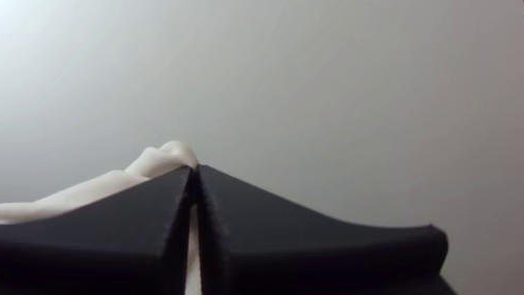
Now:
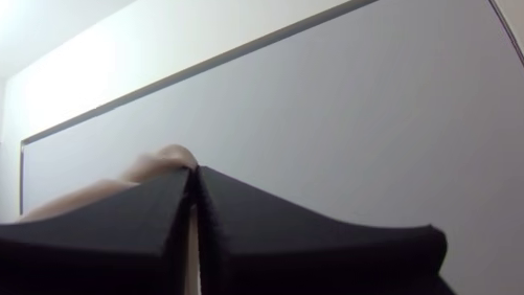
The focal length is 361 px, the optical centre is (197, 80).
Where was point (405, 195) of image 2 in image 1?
[376, 47]
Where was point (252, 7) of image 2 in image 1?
out of view
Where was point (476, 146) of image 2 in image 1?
[452, 6]
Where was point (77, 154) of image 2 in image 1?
[7, 19]
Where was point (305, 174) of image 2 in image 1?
[263, 18]
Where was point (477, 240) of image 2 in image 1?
[455, 107]
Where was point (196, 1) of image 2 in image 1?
out of view
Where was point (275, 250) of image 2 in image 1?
on the gripper
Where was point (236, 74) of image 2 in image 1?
out of view
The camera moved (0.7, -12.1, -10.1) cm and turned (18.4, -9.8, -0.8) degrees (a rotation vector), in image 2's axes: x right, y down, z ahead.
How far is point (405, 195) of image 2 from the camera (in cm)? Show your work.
Same point in image 1: (376, 47)
Lens distortion: too large to triangulate
Depth by eye ≈ 70.9 cm
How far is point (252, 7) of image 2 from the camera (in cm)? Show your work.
Same point in image 1: out of view, so can't triangulate
Depth by eye ≈ 111.3 cm
